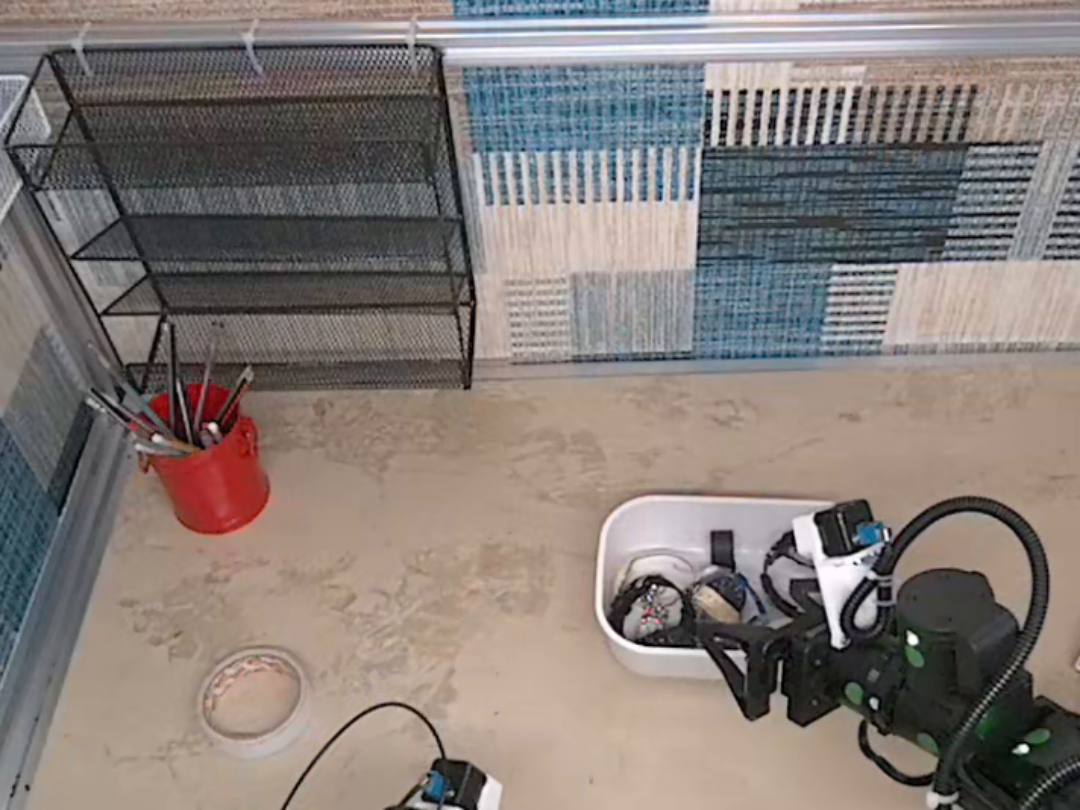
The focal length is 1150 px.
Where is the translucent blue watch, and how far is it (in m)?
(719, 598), 0.981 m
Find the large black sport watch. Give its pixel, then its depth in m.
(648, 607), 1.023 m
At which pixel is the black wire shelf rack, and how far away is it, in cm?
(287, 216), 111.8 cm
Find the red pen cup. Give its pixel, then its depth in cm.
(219, 486), 110.0 cm
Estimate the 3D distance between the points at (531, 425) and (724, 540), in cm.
25.4
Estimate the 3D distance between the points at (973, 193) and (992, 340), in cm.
20.7
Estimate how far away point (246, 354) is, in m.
1.253
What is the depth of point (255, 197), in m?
1.103
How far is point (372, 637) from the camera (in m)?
1.026
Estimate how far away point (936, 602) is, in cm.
68.0
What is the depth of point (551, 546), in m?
1.088
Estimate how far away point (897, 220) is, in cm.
114.3
